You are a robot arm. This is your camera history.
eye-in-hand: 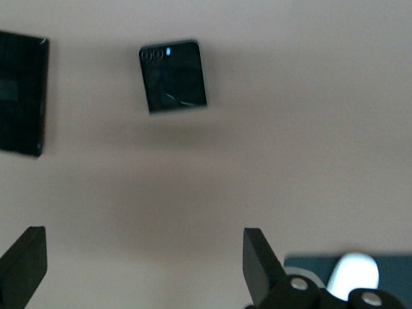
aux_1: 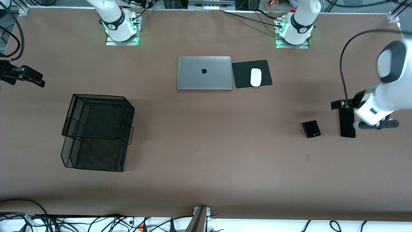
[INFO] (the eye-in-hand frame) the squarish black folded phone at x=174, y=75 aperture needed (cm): 7.1
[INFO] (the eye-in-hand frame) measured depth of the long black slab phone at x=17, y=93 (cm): 41.0
